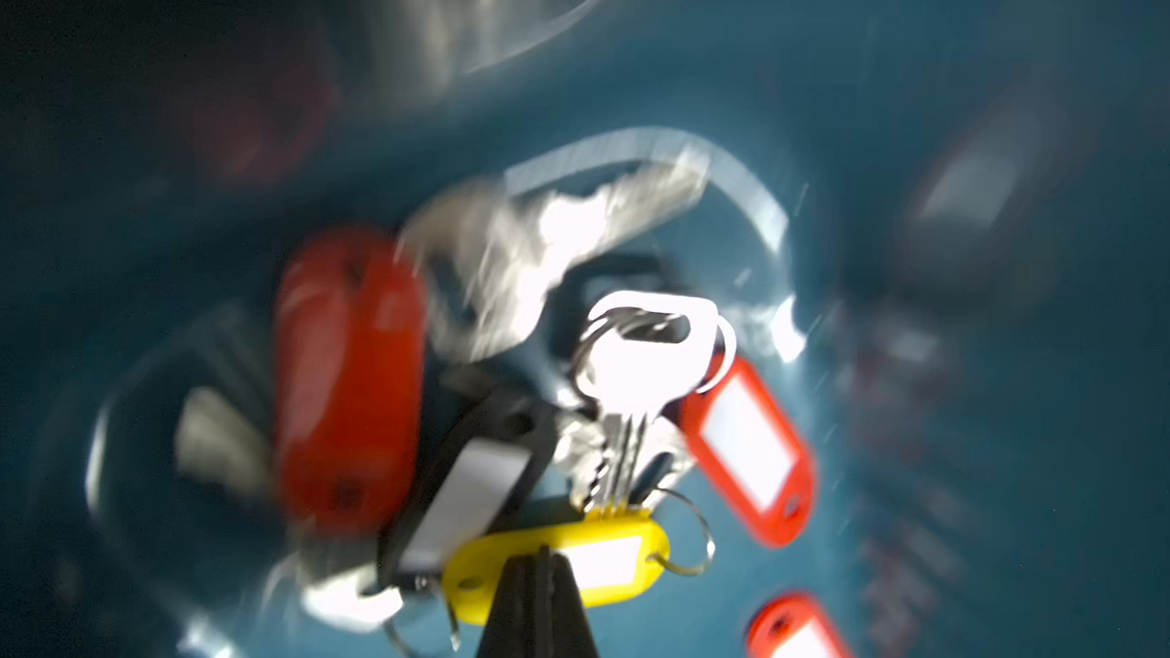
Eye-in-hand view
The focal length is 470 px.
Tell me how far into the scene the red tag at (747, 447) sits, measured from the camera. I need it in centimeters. roughly 9.7 centimeters
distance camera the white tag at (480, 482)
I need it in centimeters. roughly 8.2 centimeters
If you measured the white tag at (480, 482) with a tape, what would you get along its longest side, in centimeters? roughly 2.8 centimeters
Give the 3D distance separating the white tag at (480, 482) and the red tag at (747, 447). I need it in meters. roughly 0.056 meters
